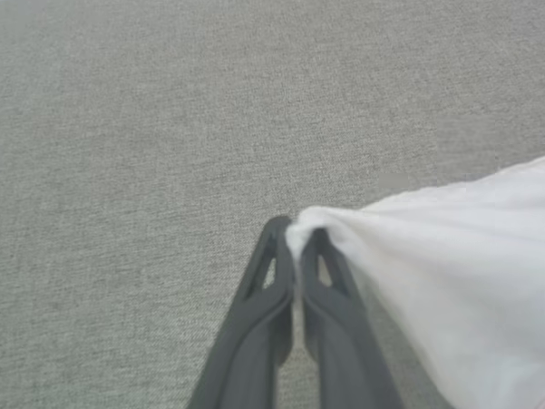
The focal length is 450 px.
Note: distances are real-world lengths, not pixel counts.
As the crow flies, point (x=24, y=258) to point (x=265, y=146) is 12.2 centimetres.
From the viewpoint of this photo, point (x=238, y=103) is 25.0 centimetres away.
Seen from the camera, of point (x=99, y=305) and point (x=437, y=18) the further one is point (x=437, y=18).
